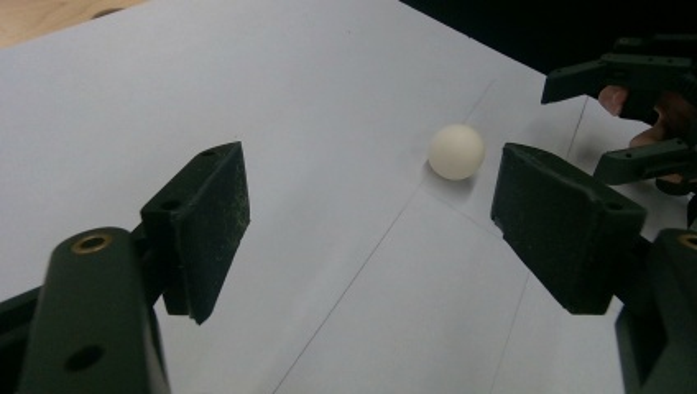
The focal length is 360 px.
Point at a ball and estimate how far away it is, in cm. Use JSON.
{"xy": [456, 151], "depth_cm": 24.4}
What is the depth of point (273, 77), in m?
0.300
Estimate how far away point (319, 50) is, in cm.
34.0
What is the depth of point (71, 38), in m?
0.278
